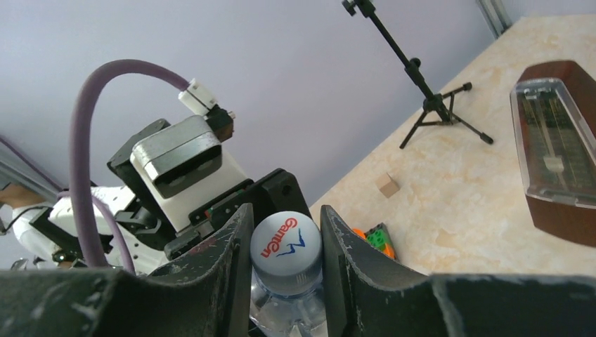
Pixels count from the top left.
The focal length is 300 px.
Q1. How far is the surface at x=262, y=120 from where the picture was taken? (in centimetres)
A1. About 72.2cm.

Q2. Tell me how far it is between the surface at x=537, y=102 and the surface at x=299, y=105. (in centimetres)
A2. About 51.3cm.

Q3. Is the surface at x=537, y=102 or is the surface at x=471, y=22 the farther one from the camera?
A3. The surface at x=471, y=22.

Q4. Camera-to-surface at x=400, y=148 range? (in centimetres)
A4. About 66.6cm.

